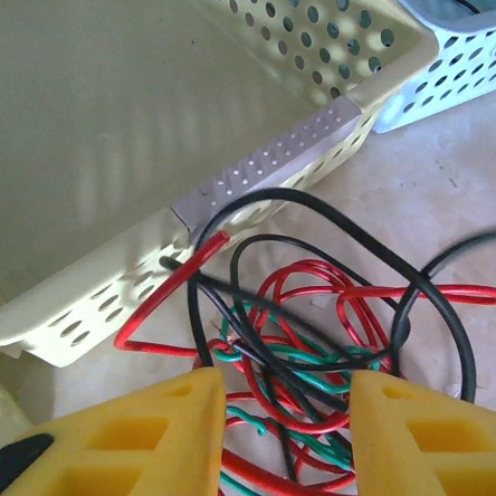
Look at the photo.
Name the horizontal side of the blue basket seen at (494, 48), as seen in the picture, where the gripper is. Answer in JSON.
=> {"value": "left"}
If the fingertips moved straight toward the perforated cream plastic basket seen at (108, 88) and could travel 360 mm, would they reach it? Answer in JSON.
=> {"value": true}
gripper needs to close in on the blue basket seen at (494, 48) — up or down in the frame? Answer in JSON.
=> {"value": "up"}
